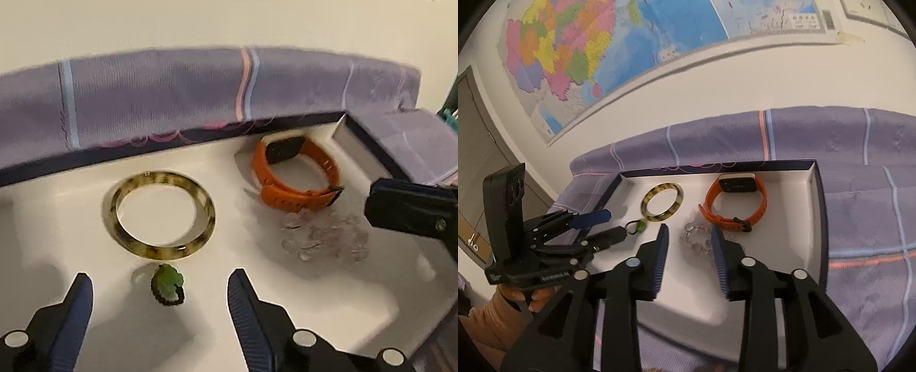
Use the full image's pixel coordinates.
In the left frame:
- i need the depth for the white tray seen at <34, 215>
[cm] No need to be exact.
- 16 centimetres.
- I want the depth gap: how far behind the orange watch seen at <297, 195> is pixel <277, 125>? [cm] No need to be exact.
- 4 centimetres.
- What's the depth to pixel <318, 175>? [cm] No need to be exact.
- 25 centimetres.
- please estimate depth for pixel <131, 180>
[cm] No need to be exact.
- 19 centimetres.
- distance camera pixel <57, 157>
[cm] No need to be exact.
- 16 centimetres.
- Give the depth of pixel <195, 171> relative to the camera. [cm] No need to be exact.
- 21 centimetres.
